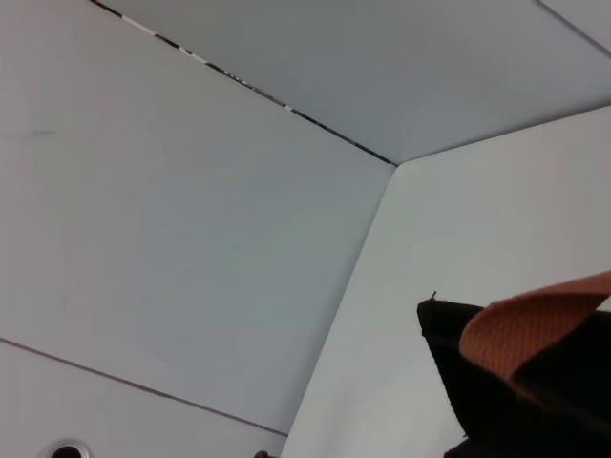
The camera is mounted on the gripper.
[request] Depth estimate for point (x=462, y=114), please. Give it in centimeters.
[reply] The camera is 61.8 centimeters from point (x=462, y=114).
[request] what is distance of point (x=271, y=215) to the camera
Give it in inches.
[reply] Approximately 30.6 inches.
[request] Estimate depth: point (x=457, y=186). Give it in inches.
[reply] 26.2 inches.
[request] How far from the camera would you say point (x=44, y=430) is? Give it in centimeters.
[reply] Point (x=44, y=430) sits about 67.7 centimeters away.
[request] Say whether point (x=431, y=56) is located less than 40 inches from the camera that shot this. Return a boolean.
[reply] true
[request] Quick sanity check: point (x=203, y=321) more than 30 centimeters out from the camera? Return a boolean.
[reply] true
